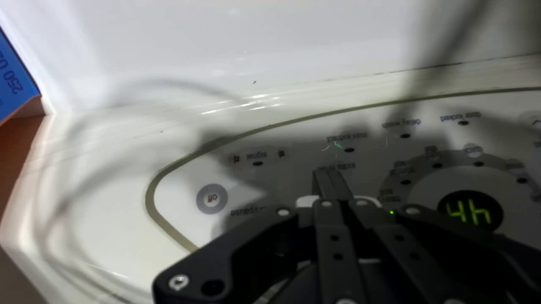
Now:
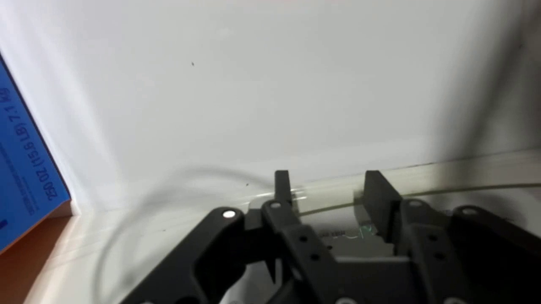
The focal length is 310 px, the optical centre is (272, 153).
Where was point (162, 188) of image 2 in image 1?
[152, 86]
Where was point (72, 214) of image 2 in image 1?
[44, 113]
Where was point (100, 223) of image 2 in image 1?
[81, 124]
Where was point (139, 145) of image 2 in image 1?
[121, 28]
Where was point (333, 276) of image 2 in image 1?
on the gripper
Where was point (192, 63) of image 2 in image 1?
out of view
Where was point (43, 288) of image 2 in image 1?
[25, 192]
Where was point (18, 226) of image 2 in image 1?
out of view
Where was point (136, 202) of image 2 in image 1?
[122, 101]
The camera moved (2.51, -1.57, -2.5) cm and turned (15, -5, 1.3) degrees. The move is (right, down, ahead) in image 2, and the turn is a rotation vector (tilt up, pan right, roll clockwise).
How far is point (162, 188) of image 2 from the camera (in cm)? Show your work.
Match in image 1: (152, 86)
Lens distortion: small
Corrected for the turn = (152, 86) rotated by (-15, 5, -1.3) degrees = (184, 171)
Shift in x = 184 - 162 = 22 px
Pixels from centre = 184 - 272 = -88 px
Depth = (focal length * move right - pixels from centre * move ahead) / shift = (310 * 2.51 - (-88) * (-2.5)) / 22 = (778.1 - 220) / 22 = 558.1 / 22 = 25.4 cm
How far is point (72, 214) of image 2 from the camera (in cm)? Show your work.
Match in image 1: (44, 113)
Lens distortion: small
Corrected for the turn = (44, 113) rotated by (-15, 5, -1.3) degrees = (83, 199)
Shift in y = 199 - 214 = -15 px
Pixels from centre = 199 - 153 = 46 px
Depth = (focal length * move down - pixels from centre * move ahead) / shift = (310 * (-1.57) - 46 * (-2.5)) / (-15) = (-486.7 - (-115)) / (-15) = -371.7 / (-15) = 24.8 cm
